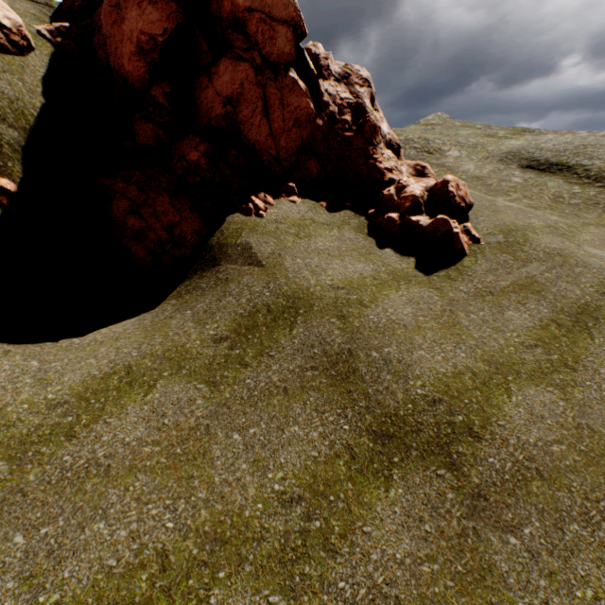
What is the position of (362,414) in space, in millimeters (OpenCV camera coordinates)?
(1096, 2045, 5523)

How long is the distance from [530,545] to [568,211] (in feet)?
78.5

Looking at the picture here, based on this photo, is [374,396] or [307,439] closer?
[307,439]

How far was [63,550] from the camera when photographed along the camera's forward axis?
13.0ft

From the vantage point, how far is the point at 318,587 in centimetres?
400

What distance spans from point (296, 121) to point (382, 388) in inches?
366

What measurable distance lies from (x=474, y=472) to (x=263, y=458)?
3.43m

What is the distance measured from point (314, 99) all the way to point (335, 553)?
41.0ft

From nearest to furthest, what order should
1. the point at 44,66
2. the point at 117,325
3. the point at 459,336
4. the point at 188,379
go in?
the point at 188,379
the point at 459,336
the point at 117,325
the point at 44,66

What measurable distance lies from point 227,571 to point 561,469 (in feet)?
17.7

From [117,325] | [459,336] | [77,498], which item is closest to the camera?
[77,498]

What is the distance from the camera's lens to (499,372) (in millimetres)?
6168

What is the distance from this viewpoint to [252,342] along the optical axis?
637 centimetres

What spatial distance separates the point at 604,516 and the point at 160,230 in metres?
10.7

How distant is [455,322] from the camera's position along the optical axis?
23.3 ft

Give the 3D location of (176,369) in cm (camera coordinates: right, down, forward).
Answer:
(-246, 130, 591)

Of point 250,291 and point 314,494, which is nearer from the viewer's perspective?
point 314,494

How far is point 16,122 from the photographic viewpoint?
318 inches

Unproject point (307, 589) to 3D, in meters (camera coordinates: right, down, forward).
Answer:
(0.07, 3.78, 3.98)

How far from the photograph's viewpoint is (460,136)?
134 feet

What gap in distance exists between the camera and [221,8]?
8.72 meters

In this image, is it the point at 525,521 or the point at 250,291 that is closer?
the point at 525,521

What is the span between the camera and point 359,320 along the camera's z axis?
21.9ft
